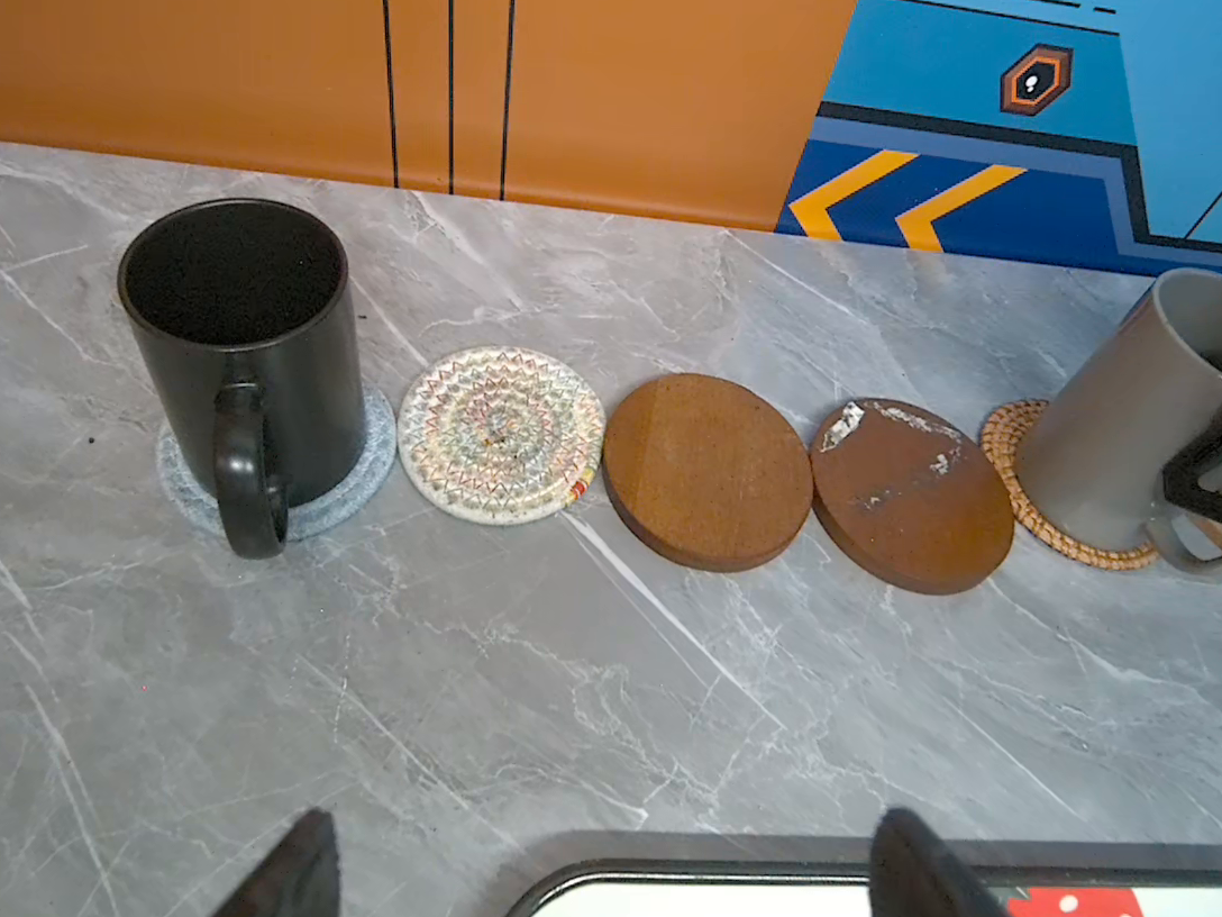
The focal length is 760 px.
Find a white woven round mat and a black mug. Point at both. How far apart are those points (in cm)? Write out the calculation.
White woven round mat: at (501, 435), depth: about 38.0 cm
Black mug: at (245, 347), depth: about 26.6 cm
Gap across the image: about 8.0 cm
Depth gap = 38.0 - 26.6 = 11.4 cm
Total distance = sqrt(gap across the image^2 + depth gap^2) = sqrt(8.0^2 + 11.4^2) = 13.9 cm
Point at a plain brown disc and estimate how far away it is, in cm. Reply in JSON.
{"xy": [705, 469], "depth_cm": 38.1}
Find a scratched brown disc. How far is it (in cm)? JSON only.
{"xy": [911, 493], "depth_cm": 39.2}
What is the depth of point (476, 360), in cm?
40.8
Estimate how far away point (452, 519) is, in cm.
35.5
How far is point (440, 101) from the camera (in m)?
0.486
